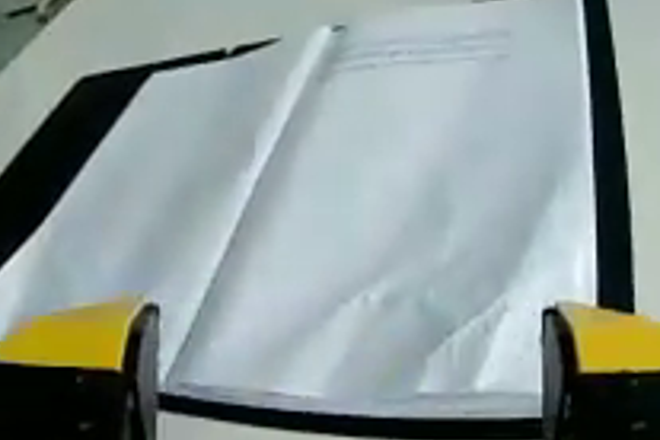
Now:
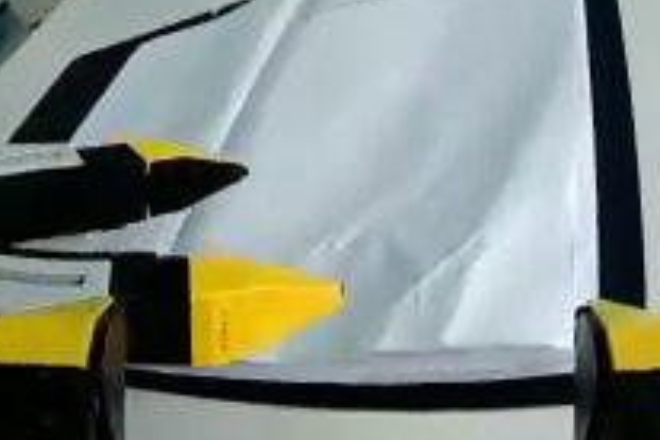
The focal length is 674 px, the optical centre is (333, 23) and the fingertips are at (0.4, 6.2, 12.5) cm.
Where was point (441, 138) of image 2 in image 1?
[462, 208]
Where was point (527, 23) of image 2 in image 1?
[539, 104]
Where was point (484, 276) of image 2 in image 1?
[508, 334]
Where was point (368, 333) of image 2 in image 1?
[406, 378]
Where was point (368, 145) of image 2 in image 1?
[392, 205]
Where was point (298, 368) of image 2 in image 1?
[339, 403]
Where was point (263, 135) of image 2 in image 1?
[290, 187]
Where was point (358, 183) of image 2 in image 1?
[385, 241]
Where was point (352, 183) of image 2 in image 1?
[379, 241]
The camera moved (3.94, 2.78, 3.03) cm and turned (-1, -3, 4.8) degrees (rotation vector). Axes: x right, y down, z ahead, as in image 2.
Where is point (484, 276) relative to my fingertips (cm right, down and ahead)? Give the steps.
Match in image 1: (508, 334)
Lens distortion: too large to triangulate
Depth by eye ≈ 19.5 cm
Right of the camera ≈ 4.7 cm
Down from the camera ≈ 7.9 cm
Offset = (right, down, depth) - fingertips = (4.7, 7.9, 19.5) - (0.4, 6.2, 12.5) = (4.3, 1.7, 7.0) cm
Between the fingers? no
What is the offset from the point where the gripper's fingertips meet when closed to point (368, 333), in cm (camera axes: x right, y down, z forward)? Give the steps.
Match in image 1: (406, 378)
Lens distortion: too large to triangulate
Depth by eye ≈ 20.2 cm
Right of the camera ≈ 1.1 cm
Down from the camera ≈ 10.1 cm
Offset = (right, down, depth) - fingertips = (1.1, 10.1, 20.2) - (0.4, 6.2, 12.5) = (0.7, 3.9, 7.7) cm
Between the fingers? no
